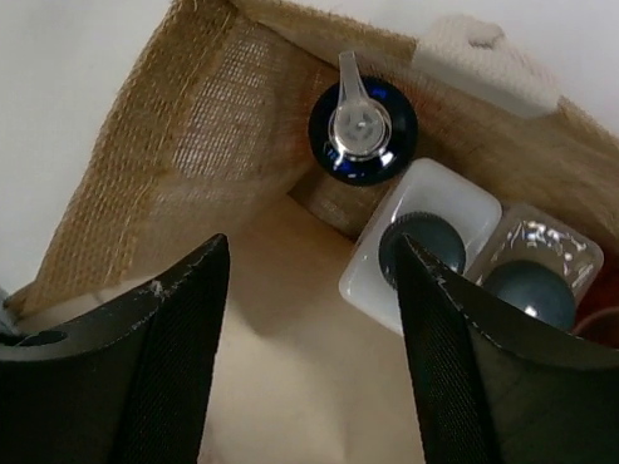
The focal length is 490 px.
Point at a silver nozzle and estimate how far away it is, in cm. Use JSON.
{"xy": [360, 127], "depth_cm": 21.2}
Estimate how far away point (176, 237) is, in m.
0.20
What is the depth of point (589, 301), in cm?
21.9
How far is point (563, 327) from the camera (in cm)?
19.2
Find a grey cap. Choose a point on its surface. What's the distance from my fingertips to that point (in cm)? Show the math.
Where the fingertips would meet: at (310, 241), depth ~ 14.9 cm
Grey cap: at (532, 286), depth ~ 19.3 cm
Forward = object depth - fingertip depth = 19.3 - 14.9 = 4.4 cm
Right of the fingertips ~ 8.7 cm
Down from the fingertips ~ 2.4 cm
Total distance = sqrt(forward**2 + right**2 + down**2) = sqrt(4.4**2 + 8.7**2 + 2.4**2) = 10.0 cm
